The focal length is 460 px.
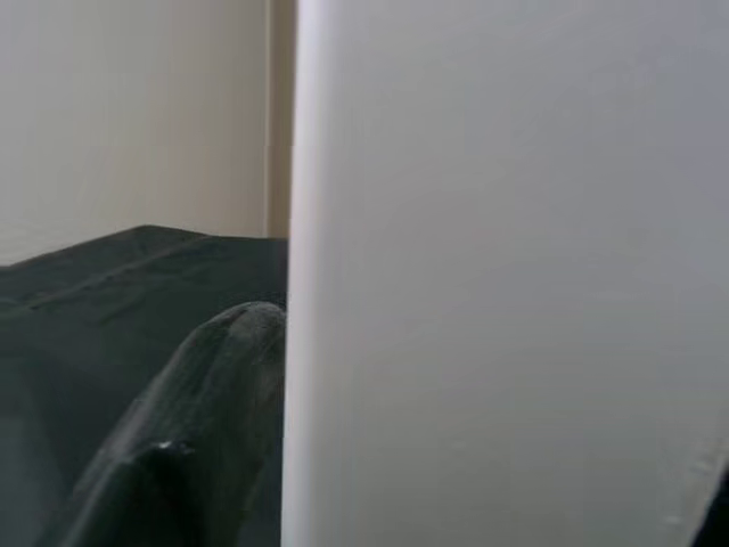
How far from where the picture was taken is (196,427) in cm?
6.0

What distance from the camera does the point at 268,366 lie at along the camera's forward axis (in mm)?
76

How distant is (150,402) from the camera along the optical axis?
61 mm

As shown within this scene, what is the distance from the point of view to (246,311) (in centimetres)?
8.3
